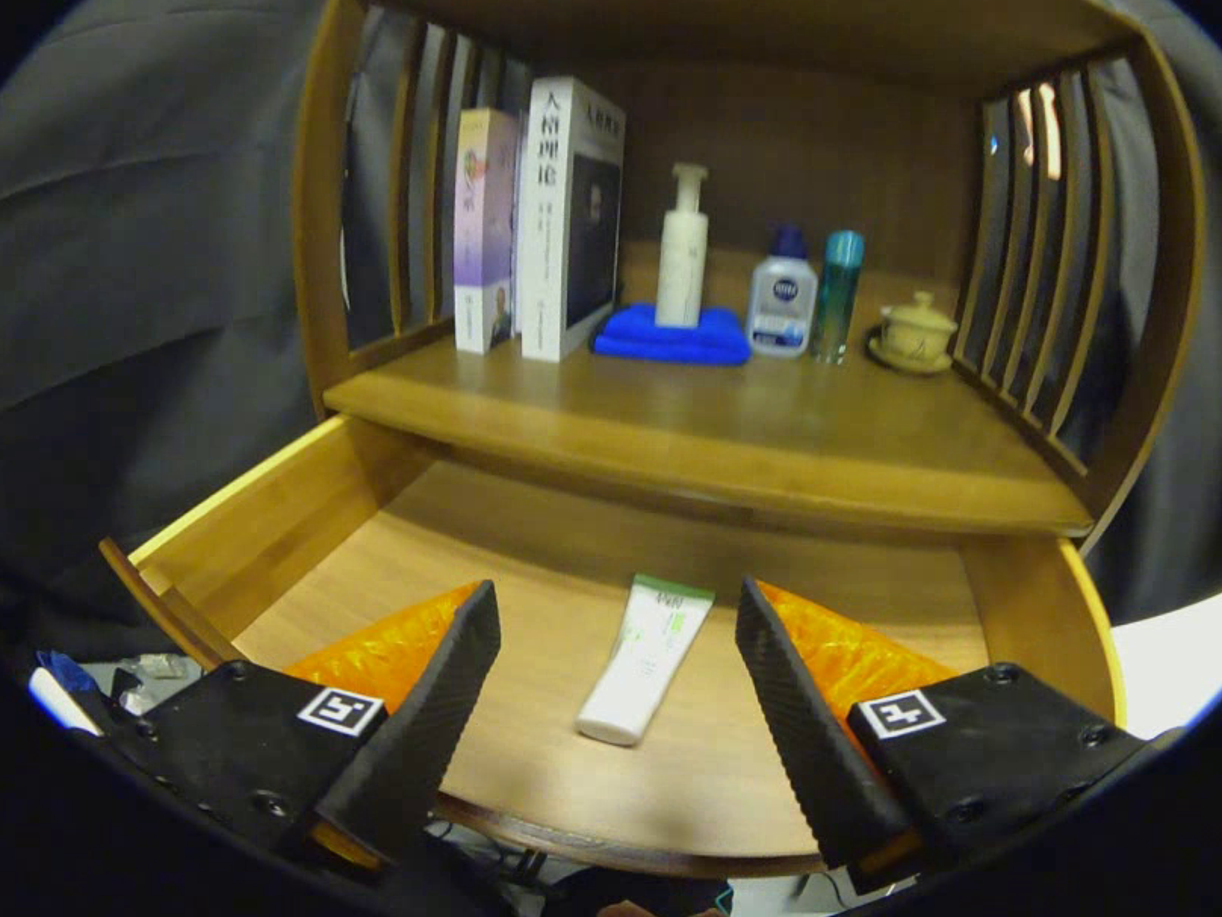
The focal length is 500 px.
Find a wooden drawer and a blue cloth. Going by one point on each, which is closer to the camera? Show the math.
Wooden drawer: at (374, 516), depth: about 34.3 cm
Blue cloth: at (637, 339), depth: about 40.6 cm
Depths: 34.3 < 40.6
Closer to the camera: wooden drawer
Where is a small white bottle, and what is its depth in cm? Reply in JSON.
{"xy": [684, 229], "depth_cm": 41.8}
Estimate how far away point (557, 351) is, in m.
0.383
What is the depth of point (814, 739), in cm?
6.8
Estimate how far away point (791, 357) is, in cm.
43.6
